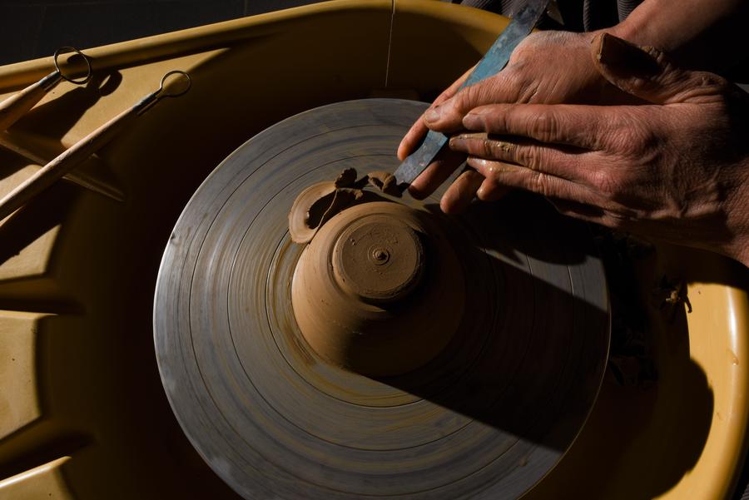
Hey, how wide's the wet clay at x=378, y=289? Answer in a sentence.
In reality, the wet clay at x=378, y=289 is 11.0 centimetres wide.
